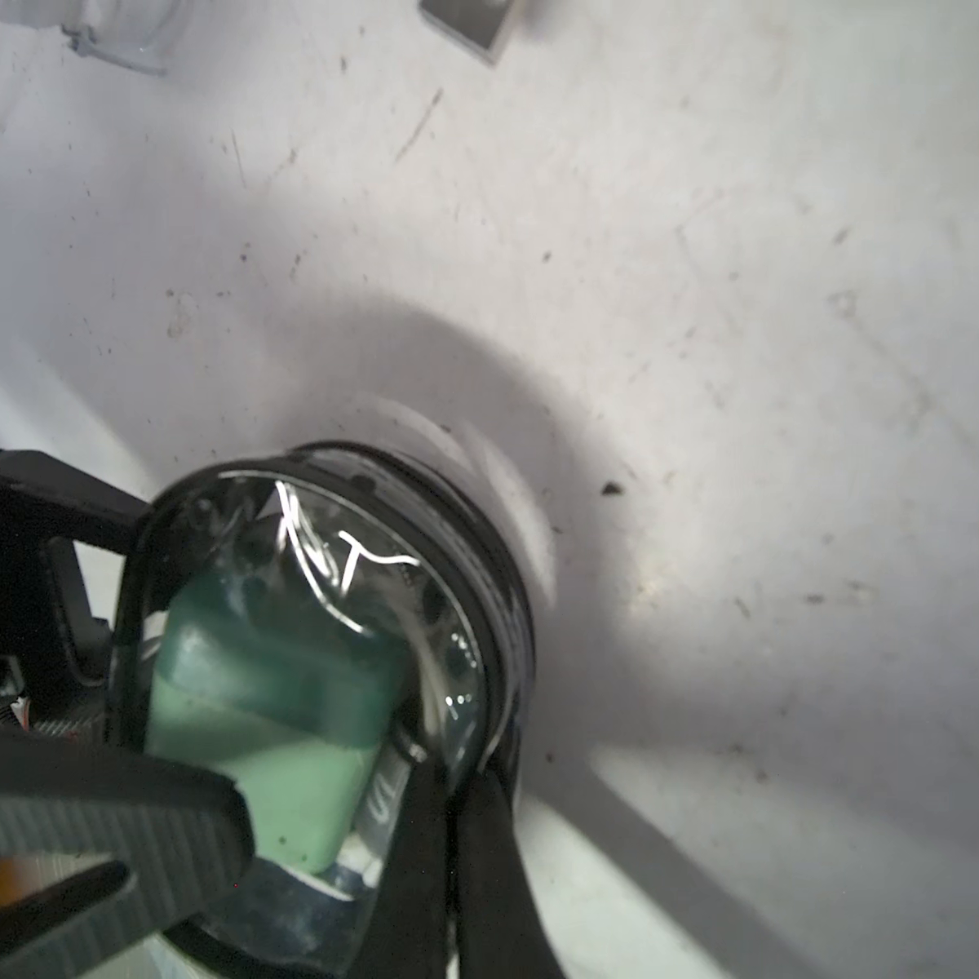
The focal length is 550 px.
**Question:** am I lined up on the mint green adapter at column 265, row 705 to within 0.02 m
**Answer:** No.

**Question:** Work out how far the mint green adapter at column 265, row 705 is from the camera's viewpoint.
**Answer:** 0.090 m.

